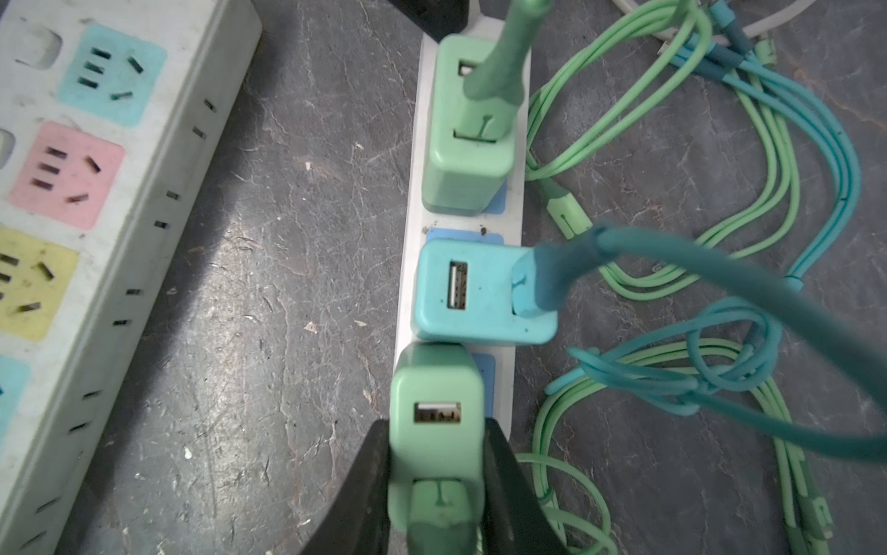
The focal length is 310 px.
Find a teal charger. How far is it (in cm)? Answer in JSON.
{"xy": [463, 311], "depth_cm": 9.8}
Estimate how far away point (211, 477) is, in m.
0.14
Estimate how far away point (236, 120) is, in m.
0.16
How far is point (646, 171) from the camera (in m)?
0.17
